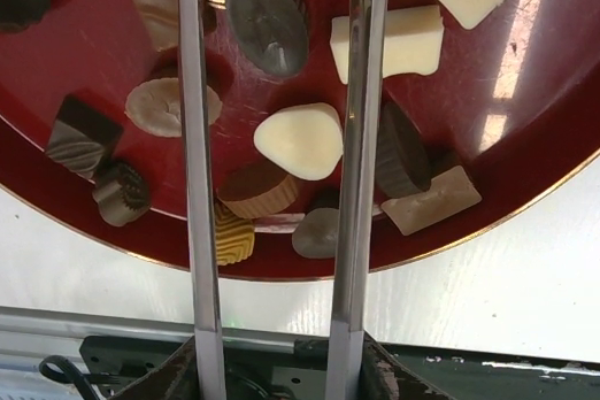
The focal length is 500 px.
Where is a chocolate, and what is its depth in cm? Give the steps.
Position in the image: (85, 133)
Edges: (65, 166), (96, 112)
Size in the image = √((96 − 65)² + (166 − 112)²) = 62 px
Physical size ≈ 2.7 cm
Depth = focal length × physical size / size in the image = 500 × 2.7 / 62 = 21.8 cm
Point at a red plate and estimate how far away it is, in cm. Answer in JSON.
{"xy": [550, 76], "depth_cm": 18.0}
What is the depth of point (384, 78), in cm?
18.9
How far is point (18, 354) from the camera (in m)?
0.37
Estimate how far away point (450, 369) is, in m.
0.31
